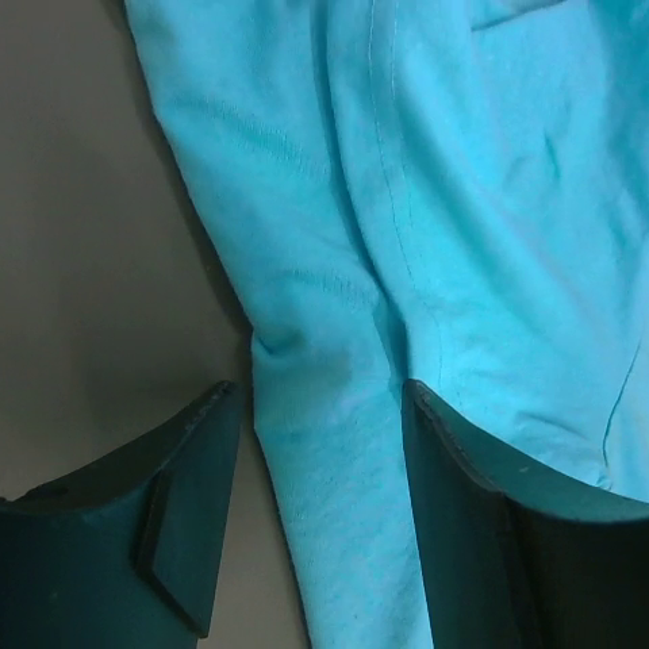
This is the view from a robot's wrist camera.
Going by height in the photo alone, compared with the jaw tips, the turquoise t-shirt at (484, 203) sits higher.
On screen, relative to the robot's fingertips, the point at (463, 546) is lower.
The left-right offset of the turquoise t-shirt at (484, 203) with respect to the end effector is 5 cm to the right.
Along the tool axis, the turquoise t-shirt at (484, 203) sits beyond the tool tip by 5 cm.
